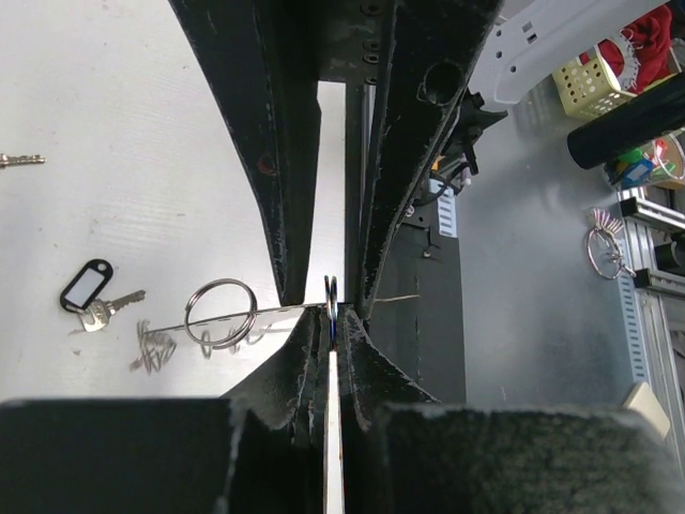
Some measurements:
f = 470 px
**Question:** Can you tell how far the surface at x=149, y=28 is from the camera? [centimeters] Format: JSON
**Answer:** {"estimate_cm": 44.9}

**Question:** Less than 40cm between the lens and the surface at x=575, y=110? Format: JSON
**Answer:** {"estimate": false}

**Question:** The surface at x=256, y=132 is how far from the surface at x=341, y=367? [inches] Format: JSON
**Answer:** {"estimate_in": 2.3}

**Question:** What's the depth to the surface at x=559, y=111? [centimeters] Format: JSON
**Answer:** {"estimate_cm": 76.8}

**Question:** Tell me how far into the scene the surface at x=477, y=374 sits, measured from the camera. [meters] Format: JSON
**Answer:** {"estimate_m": 0.535}

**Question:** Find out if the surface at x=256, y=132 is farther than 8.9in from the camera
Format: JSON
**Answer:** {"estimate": false}

